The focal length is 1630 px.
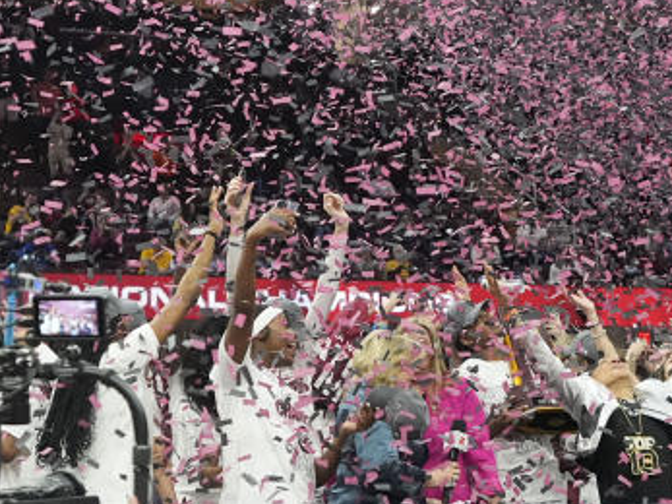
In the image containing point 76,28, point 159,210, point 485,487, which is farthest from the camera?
point 76,28

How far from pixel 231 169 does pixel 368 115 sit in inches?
91.2

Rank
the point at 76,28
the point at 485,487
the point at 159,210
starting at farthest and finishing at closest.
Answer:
the point at 76,28 → the point at 159,210 → the point at 485,487

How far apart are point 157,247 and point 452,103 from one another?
340 cm

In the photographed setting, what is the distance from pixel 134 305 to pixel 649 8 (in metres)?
12.7

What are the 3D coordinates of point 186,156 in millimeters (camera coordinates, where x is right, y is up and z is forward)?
(-1635, 1058, 17963)

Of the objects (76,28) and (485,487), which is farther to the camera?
(76,28)

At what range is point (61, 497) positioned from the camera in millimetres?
3481

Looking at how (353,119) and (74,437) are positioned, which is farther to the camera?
(353,119)

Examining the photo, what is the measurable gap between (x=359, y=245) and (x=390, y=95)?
5.41 ft

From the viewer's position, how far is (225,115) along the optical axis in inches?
763

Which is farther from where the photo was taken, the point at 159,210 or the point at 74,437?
the point at 159,210

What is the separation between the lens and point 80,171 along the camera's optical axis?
1787 cm

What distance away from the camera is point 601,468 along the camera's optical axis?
6254 millimetres

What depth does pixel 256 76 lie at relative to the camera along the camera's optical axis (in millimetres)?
18634

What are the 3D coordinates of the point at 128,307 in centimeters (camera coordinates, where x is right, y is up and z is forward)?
(-70, -18, 554)

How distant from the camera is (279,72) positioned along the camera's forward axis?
1846 centimetres

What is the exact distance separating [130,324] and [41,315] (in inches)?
68.4

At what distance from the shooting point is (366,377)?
19.4 ft

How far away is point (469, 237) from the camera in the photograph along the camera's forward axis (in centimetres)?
1424

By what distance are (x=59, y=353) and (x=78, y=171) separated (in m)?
13.8

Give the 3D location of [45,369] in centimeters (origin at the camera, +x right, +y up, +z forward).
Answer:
(-66, -26, 374)

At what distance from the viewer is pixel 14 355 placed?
12.2 feet
